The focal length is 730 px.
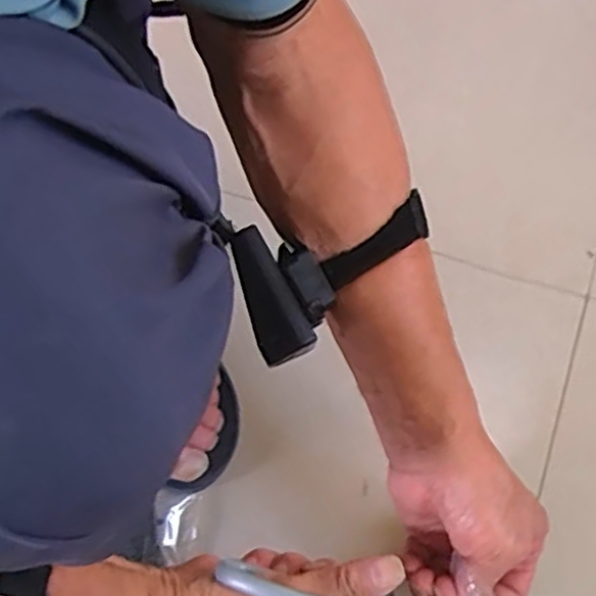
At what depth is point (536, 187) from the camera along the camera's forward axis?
61.7 cm

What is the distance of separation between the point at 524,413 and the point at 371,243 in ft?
0.716

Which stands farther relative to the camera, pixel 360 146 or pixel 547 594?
pixel 547 594

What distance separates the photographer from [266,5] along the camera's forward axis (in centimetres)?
32.3

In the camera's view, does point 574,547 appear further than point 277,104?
Yes

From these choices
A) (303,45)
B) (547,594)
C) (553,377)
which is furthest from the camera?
(553,377)

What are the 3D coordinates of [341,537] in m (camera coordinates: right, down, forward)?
(0.030, 0.166, 0.490)

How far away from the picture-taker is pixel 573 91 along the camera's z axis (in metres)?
0.664

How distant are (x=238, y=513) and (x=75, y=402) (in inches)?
14.19

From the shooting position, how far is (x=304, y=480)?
19.94 inches

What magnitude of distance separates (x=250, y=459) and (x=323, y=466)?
5.1 cm

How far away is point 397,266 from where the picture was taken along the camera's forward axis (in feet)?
1.248

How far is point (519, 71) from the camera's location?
0.681 m

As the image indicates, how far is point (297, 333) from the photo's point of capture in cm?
37.6

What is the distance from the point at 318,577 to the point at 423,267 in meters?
0.173

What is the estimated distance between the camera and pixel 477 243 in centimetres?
58.9

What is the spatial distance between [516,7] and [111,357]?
677 millimetres

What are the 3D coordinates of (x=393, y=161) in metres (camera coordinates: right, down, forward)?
(0.050, -0.070, 0.386)

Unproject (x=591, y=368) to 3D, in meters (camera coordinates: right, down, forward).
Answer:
(0.220, 0.053, 0.533)

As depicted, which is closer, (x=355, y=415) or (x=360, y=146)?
(x=360, y=146)

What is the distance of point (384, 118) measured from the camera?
0.385 m

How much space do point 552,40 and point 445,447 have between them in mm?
478

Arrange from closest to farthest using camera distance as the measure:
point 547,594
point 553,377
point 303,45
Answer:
point 303,45
point 547,594
point 553,377
